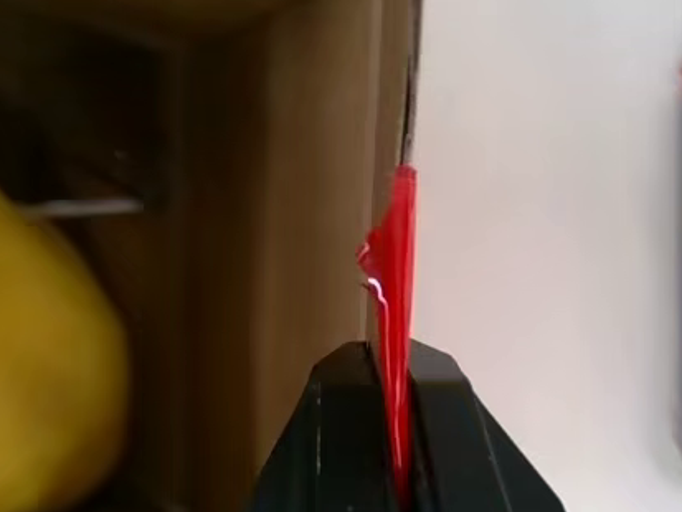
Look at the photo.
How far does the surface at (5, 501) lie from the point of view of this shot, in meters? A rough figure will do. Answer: 0.11 m
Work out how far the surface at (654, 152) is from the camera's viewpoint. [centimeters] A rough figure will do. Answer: 20 cm
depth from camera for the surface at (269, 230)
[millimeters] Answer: 137 mm
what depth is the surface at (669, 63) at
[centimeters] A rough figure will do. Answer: 20 cm
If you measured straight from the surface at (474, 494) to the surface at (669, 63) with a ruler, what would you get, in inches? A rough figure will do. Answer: 7 in
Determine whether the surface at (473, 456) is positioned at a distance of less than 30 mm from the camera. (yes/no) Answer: no
